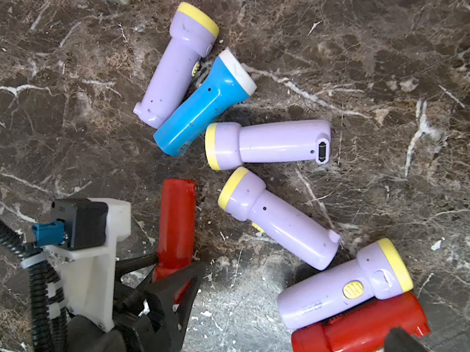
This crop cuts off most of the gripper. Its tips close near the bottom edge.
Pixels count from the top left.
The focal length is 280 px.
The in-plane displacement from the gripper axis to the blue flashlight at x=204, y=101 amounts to 5.2 cm left and 3.3 cm up.
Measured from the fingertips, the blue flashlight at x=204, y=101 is 23.0 cm away.
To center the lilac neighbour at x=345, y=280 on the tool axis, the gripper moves 8.1 cm right and 9.5 cm down.
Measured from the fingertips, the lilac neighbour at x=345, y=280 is 18.0 cm away.
